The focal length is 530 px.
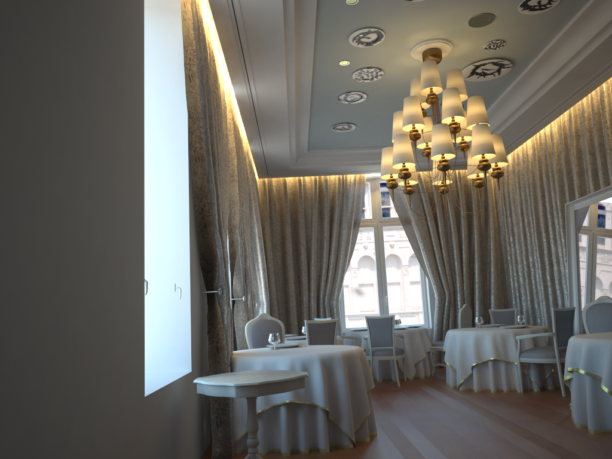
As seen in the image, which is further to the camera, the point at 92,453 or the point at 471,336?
the point at 471,336

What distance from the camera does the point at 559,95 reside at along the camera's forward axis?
748 cm

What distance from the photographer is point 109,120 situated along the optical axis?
2.65 metres

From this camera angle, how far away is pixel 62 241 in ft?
6.72

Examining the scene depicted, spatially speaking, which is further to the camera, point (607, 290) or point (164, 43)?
point (607, 290)

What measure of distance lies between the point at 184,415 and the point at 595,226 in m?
6.02

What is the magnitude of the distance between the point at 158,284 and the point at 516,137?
282 inches

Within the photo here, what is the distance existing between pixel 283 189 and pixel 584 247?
586 cm

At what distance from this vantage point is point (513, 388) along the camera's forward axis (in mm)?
7334

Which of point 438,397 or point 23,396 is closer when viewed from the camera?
point 23,396

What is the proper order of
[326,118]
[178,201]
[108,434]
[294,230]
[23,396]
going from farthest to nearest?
[294,230] > [326,118] > [178,201] > [108,434] > [23,396]

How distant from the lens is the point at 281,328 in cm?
659

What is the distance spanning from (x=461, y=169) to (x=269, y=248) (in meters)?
4.40

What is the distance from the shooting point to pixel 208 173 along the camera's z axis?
15.8 ft

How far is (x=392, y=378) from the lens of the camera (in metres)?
8.99

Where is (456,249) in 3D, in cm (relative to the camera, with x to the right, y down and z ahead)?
(312, 41, 1096)

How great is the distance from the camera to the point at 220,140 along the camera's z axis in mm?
5521

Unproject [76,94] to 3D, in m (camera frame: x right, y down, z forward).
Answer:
(-0.98, -0.57, 2.25)

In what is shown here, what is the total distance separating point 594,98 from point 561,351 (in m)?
3.61

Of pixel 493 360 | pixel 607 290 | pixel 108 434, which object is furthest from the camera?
pixel 493 360

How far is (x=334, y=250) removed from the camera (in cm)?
1091

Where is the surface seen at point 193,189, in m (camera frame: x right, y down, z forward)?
(-1.03, -0.36, 4.84)

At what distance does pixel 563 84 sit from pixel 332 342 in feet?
15.1
